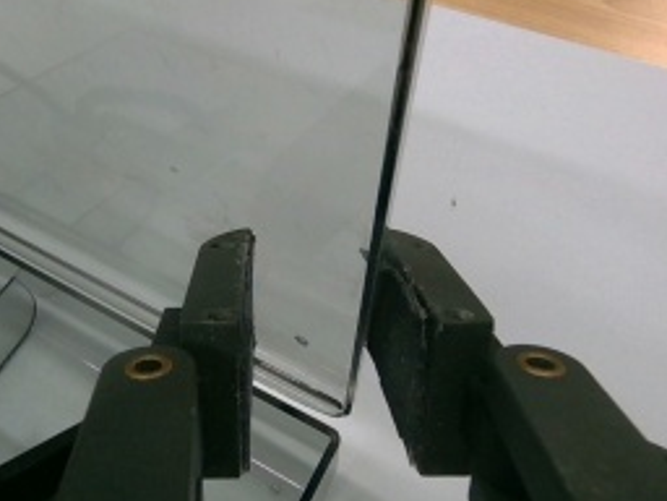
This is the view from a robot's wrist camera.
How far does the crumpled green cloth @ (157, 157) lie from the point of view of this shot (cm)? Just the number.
no crumpled green cloth in this image
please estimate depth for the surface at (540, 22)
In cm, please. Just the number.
30.4
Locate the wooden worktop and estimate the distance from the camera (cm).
(644, 11), 30.6 cm
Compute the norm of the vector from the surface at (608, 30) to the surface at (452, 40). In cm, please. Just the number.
8.9
